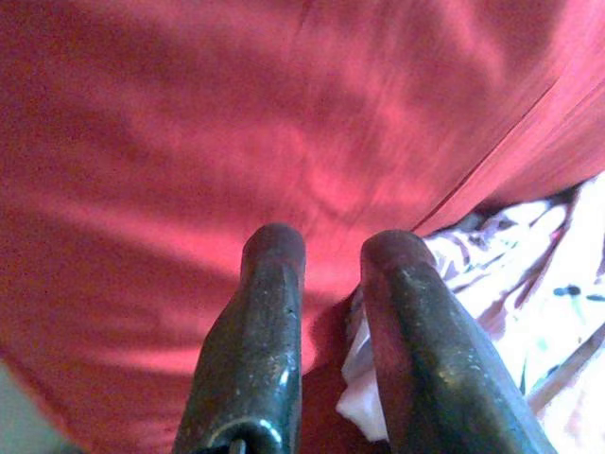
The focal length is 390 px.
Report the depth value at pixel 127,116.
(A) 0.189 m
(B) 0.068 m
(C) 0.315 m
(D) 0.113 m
D
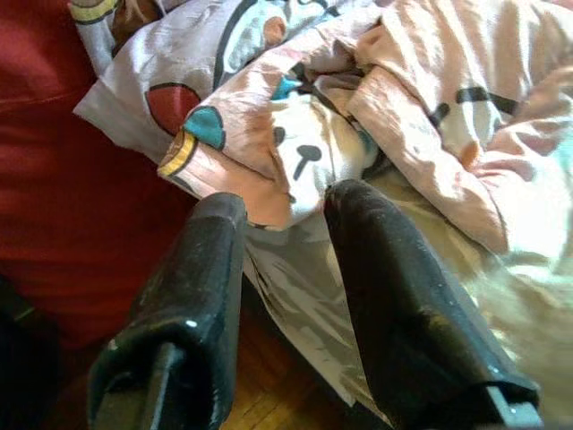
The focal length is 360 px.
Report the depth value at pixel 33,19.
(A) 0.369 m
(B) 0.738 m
A
